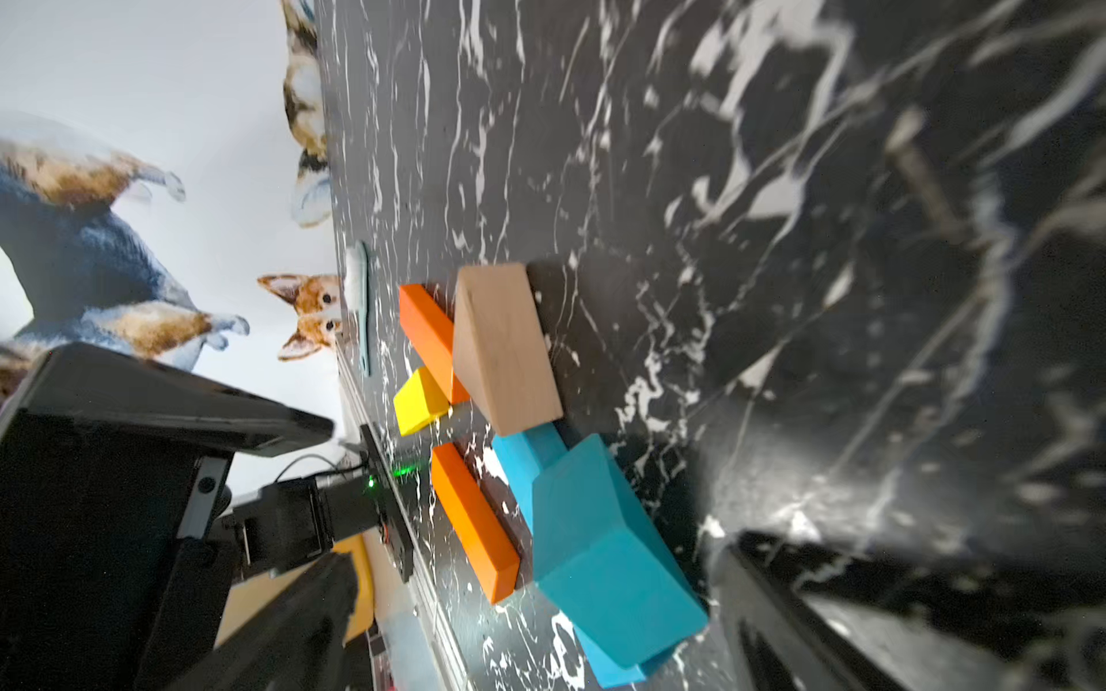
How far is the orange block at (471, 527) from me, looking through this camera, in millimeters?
Around 208 millimeters.
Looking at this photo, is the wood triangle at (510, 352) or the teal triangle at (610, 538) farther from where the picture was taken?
The wood triangle.
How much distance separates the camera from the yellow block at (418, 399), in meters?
Around 0.254 meters.
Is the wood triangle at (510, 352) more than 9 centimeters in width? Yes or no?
No.
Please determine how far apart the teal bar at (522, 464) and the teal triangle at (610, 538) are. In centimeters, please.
Around 5.8 centimeters.
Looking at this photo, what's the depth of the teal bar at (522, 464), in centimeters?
Around 14.8 centimeters.
